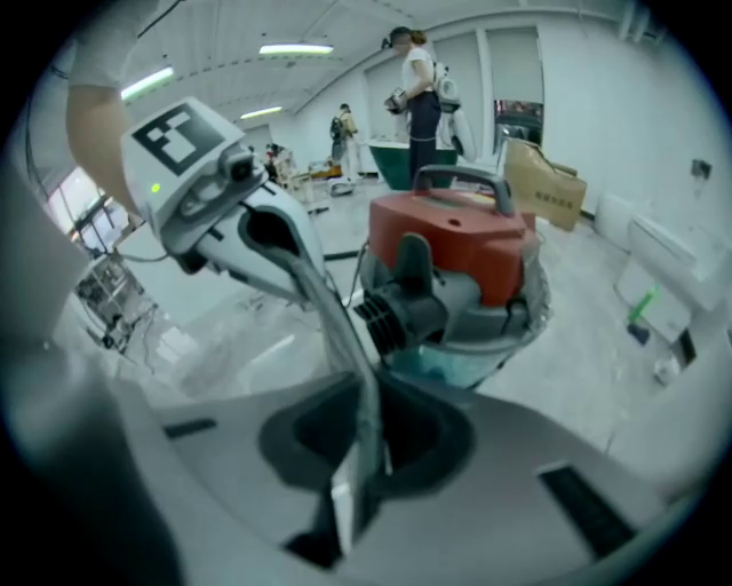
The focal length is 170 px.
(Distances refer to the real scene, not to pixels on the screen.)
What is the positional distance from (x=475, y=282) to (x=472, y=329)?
0.158 ft

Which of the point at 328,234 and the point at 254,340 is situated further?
the point at 328,234

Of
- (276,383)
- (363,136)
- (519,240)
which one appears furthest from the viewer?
(363,136)

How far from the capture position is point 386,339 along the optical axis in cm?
12.8

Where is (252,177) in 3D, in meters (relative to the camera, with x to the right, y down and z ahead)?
(-0.100, -0.093, 0.113)

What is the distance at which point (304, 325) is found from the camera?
2.102 ft

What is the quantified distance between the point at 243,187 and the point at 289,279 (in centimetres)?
8.9

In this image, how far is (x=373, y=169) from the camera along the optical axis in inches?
133.43

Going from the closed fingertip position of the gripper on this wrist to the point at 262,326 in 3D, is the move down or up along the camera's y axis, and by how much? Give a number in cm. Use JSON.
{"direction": "down", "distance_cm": 11.2}

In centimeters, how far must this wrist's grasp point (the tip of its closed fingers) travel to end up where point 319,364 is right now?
48.5

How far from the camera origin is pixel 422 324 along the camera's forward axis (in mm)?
128

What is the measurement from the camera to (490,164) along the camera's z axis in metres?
2.024

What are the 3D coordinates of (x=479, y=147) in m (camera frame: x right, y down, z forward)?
(1.741, -2.263, 2.011)

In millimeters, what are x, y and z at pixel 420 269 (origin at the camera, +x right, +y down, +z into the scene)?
(39, -15, 131)

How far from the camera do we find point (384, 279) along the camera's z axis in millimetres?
206

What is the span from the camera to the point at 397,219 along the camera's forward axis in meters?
0.162

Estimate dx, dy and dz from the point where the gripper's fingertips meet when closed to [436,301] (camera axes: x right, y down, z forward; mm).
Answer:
(60, -42, 27)

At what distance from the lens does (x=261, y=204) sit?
0.407 ft

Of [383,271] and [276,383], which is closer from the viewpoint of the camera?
[383,271]

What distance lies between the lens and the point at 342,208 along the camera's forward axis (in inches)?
70.19

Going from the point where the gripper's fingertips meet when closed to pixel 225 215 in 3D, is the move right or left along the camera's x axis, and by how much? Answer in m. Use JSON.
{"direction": "left", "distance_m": 0.107}

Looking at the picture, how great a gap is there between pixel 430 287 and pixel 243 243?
5.91 inches

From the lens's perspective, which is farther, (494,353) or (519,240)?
(494,353)

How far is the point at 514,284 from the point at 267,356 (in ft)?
2.331

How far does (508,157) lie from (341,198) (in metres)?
2.005

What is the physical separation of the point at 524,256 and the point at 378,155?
2.538 m

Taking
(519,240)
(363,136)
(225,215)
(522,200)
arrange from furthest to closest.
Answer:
(363,136) > (522,200) > (519,240) > (225,215)
